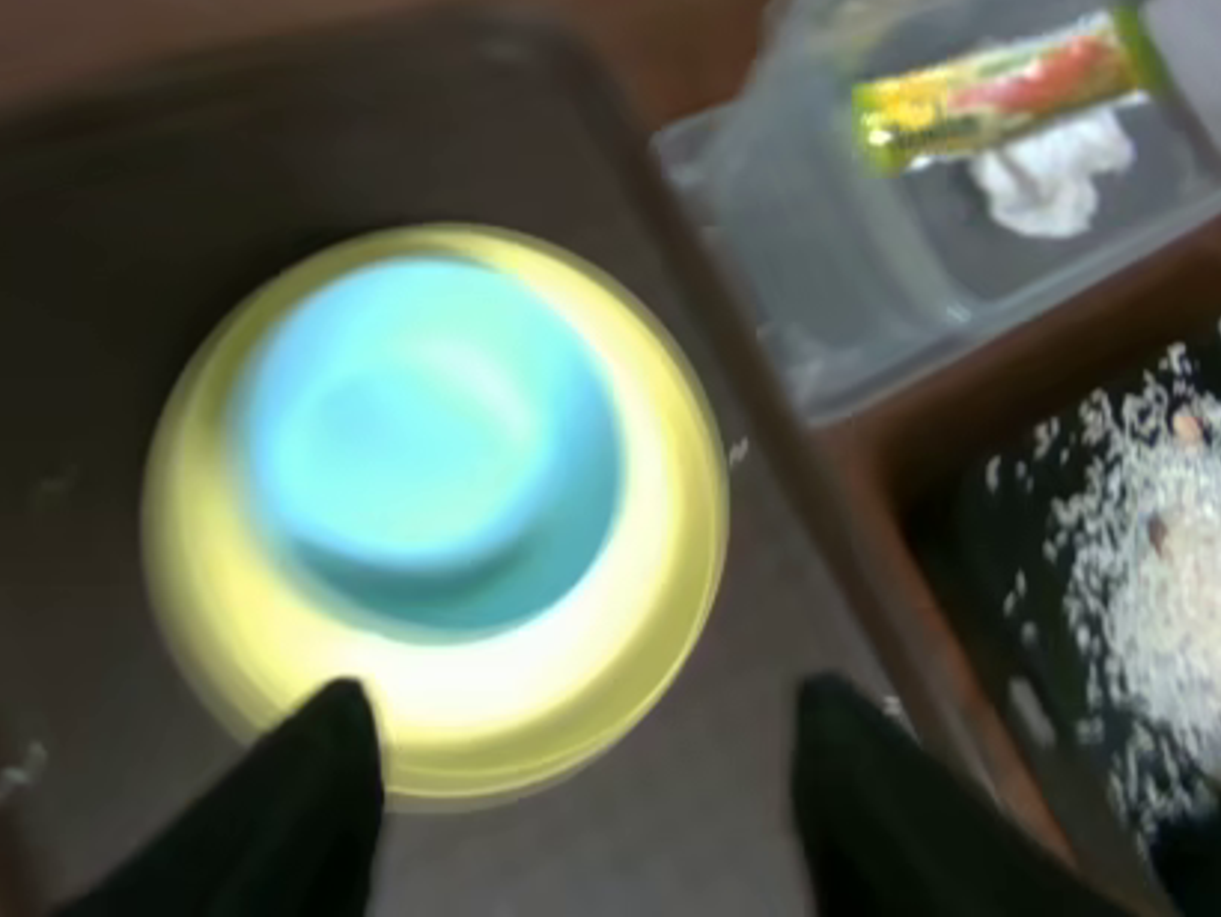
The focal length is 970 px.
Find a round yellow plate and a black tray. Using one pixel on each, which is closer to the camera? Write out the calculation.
Round yellow plate: pixel (501, 707), depth ≈ 31.7 cm
Black tray: pixel (1216, 858), depth ≈ 37.7 cm
Comparison: 31.7 < 37.7
Answer: round yellow plate
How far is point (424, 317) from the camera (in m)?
0.338
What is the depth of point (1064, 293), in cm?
45.3
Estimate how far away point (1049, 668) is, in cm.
39.0
